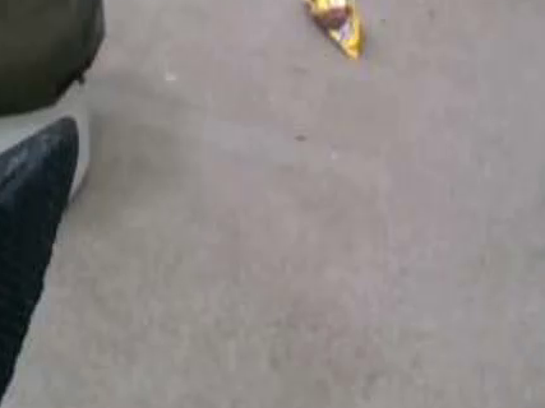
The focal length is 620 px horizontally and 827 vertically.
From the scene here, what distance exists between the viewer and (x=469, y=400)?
0.531m

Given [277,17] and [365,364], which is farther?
[277,17]

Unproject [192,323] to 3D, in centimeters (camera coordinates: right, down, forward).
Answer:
(-7.1, 7.9, 56.7)

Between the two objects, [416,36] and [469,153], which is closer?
[469,153]

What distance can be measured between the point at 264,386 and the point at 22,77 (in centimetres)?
28.2

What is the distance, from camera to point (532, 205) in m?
0.720

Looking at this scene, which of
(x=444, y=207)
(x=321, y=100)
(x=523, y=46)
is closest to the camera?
(x=444, y=207)

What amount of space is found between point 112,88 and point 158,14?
204mm

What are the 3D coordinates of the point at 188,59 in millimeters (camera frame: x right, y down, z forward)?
(-123, -158, 904)

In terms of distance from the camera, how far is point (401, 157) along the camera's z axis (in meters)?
0.768

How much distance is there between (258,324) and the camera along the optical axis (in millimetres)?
571

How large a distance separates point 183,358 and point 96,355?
7.2 cm

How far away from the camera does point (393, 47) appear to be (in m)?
0.981

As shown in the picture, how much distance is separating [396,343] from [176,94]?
0.411m

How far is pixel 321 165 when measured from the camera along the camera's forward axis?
74.3cm

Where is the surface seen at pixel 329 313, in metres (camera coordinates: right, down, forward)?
(0.053, 0.075, 0.587)

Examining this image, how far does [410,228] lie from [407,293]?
3.26 inches

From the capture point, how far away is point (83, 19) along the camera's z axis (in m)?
0.569

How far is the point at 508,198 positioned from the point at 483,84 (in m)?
0.229

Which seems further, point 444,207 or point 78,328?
point 444,207

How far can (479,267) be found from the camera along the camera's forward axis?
0.642 m

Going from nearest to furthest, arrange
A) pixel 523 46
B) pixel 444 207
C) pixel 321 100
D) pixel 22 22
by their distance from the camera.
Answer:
pixel 22 22 → pixel 444 207 → pixel 321 100 → pixel 523 46

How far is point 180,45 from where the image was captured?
36.75 inches
